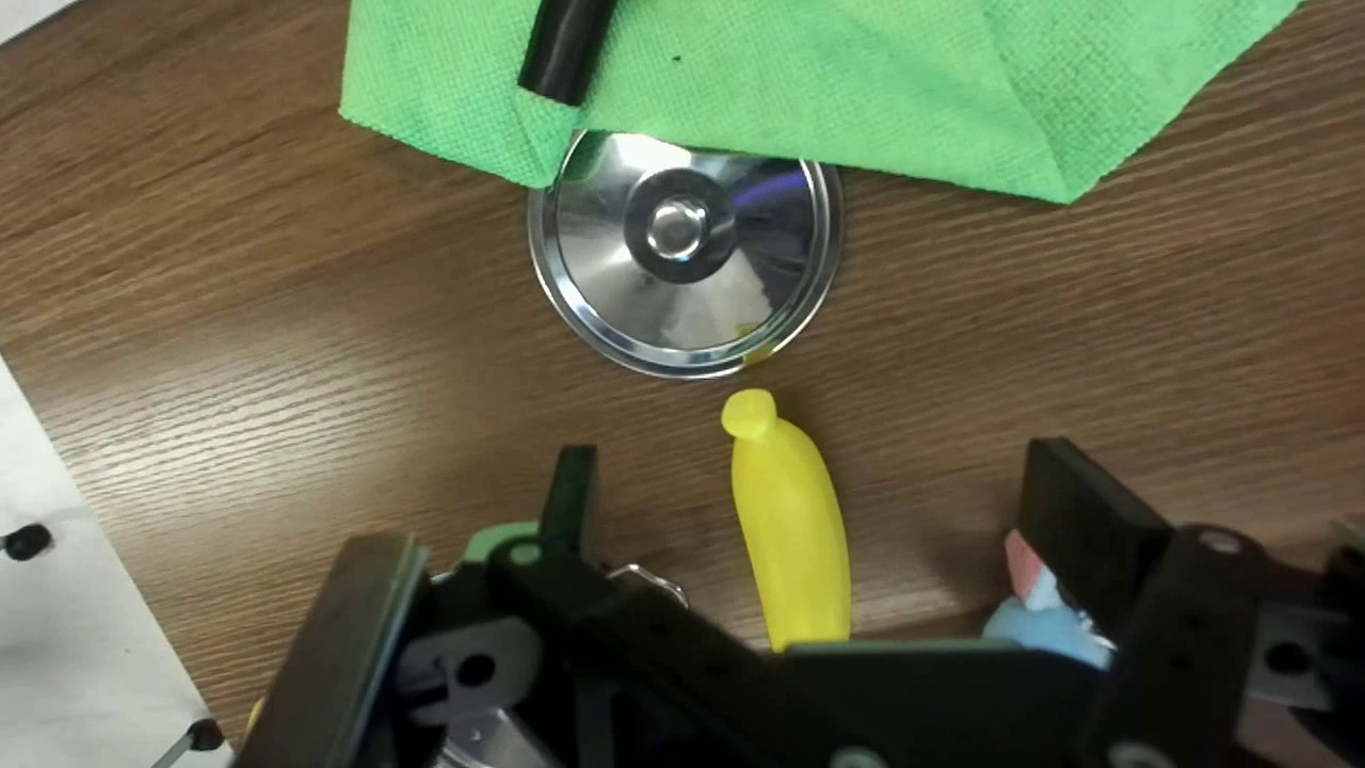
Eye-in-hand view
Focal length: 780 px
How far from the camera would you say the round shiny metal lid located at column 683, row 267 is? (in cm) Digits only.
24.3
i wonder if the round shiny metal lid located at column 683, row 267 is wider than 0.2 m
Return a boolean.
False
